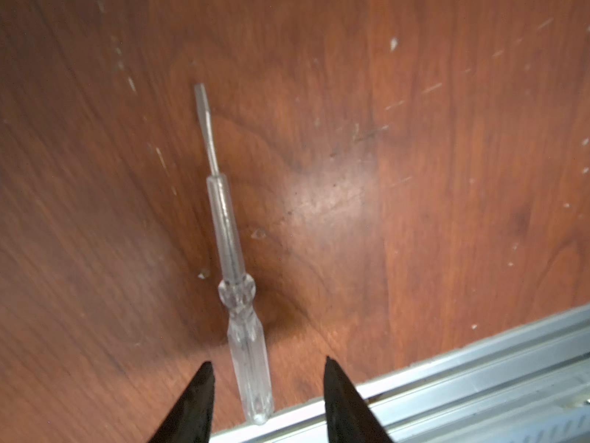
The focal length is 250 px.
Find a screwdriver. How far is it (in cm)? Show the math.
Pixel: (235, 264)
Edges: (196, 84), (263, 423)
Size in the image = √((263 - 196)² + (423 - 84)²) = 346 px
Actual size ≈ 13.7 cm
Depth = focal length × actual size / size in the image = 250 × 13.7 / 346 = 9.9 cm
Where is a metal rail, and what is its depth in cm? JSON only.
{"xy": [496, 368], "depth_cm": 14.6}
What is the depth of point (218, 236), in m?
0.087
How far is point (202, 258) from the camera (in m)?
0.092
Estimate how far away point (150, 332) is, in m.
0.102
